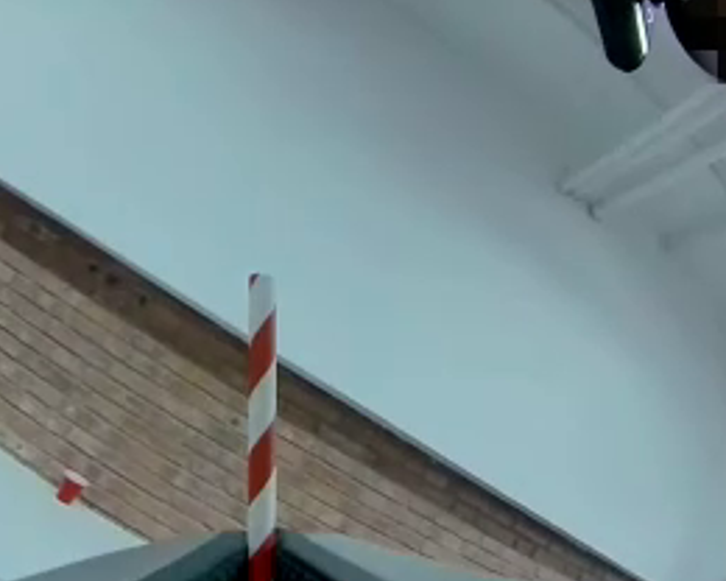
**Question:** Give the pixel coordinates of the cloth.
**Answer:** No cloth in view.

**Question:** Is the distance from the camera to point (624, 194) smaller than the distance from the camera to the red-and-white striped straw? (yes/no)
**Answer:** No.

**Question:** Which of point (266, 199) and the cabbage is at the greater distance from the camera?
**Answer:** No cabbage visible.

